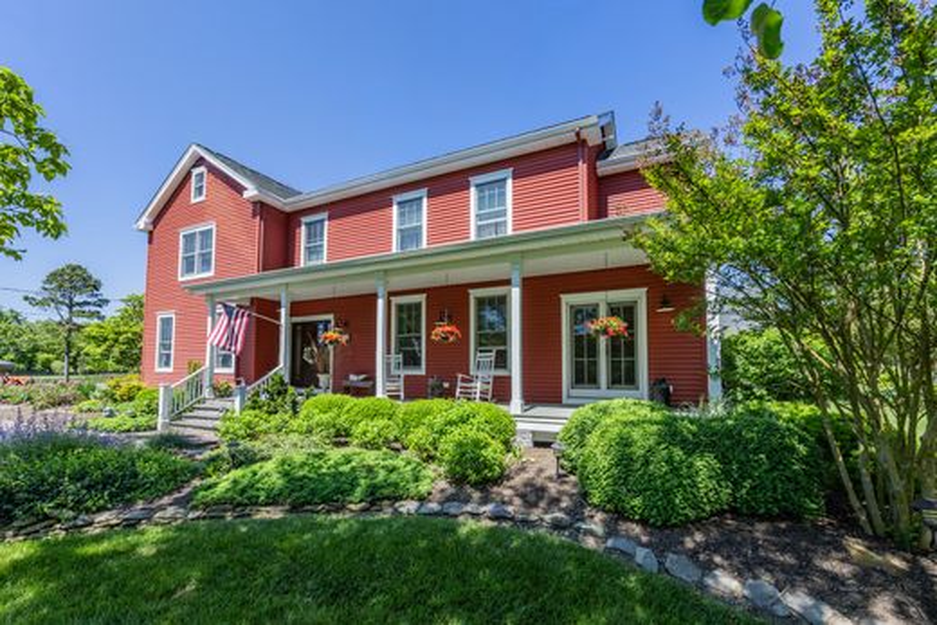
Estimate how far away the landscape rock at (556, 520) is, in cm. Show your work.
Edge pixels: (543, 518), (572, 523)
True size ≈ 26.3 cm
Size in pixels = sqrt((572 - 543)^2 + (523 - 518)^2) = 29 px
Focal length ≈ 430 px
Distance from the camera = focal length * true size / size in pixels = 430 * 26.3 / 29 = 390.0 cm
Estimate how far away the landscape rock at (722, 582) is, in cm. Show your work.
Edge pixels: (703, 577), (742, 594)
True size ≈ 28.0 cm
Size in pixels = sqrt((742 - 703)^2 + (594 - 577)^2) = 43 px
Distance from the camera = focal length * true size / size in pixels = 430 * 28.0 / 43 = 280.0 cm
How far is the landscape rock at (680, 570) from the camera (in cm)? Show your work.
Edge pixels: (664, 560), (701, 576)
True size ≈ 28.3 cm
Size in pixels = sqrt((701 - 664)^2 + (576 - 560)^2) = 40 px
Distance from the camera = focal length * true size / size in pixels = 430 * 28.3 / 40 = 304.2 cm
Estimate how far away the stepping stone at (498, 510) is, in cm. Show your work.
Edge pixels: (482, 511), (514, 512)
True size ≈ 29.4 cm
Size in pixels = sqrt((514 - 482)^2 + (512 - 511)^2) = 32 px
Distance from the camera = focal length * true size / size in pixels = 430 * 29.4 / 32 = 395.1 cm
